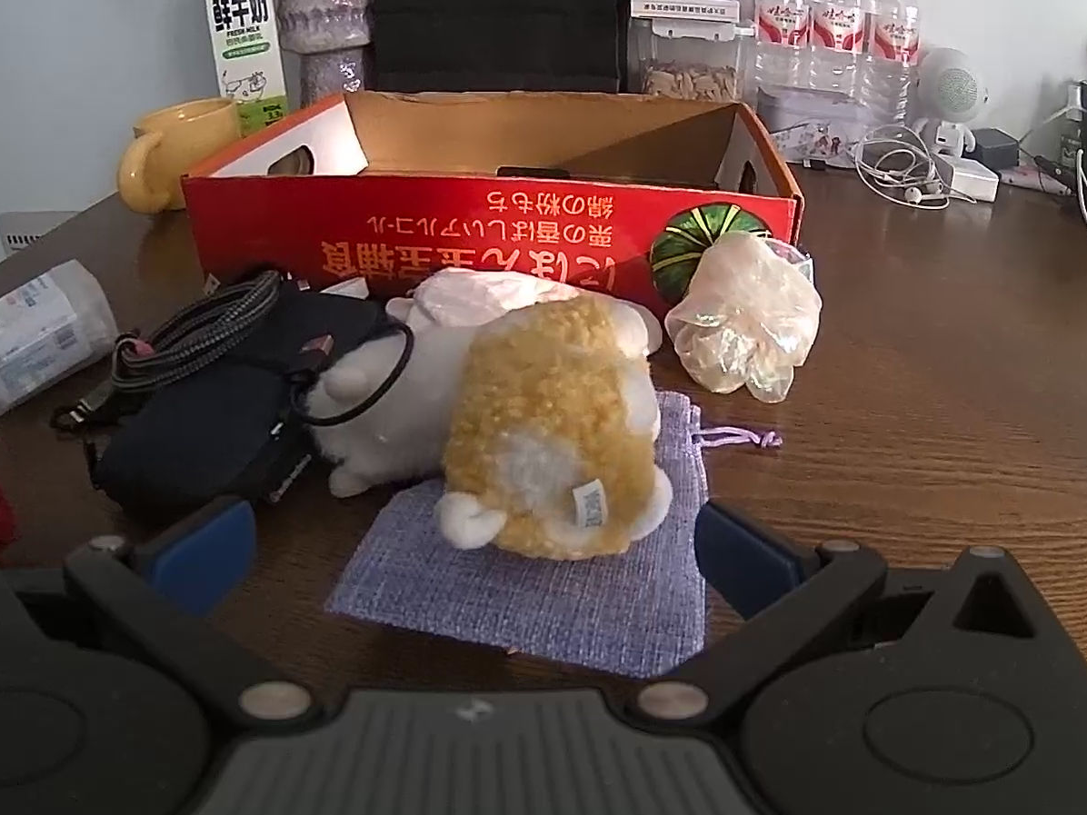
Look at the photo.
(1) Depth comparison between the red cardboard box at 386,189 and the plush toy at 553,432: which is farther?
Solution: red cardboard box
(2) Any idea how wide the plush toy at 553,432 is (inches)? Leave out the unit.
Solution: 2.1
